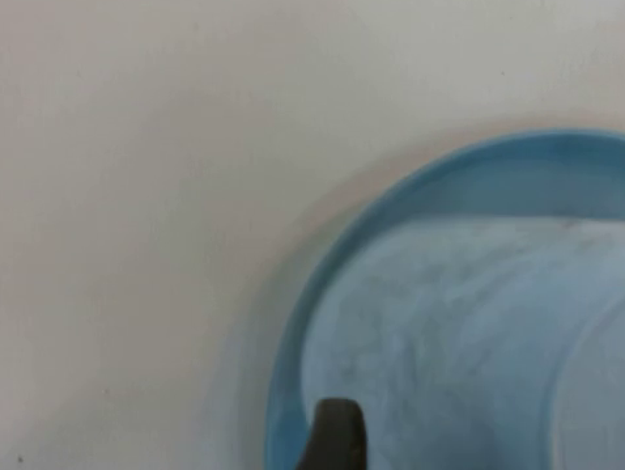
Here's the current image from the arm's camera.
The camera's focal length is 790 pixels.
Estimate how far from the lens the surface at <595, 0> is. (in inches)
11.7 inches
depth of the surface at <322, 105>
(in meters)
0.282 meters
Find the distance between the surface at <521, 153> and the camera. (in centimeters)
28.2 centimeters
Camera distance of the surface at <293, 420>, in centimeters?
26.4 centimeters
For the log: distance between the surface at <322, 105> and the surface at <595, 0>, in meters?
0.109 meters
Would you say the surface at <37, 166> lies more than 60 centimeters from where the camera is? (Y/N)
N
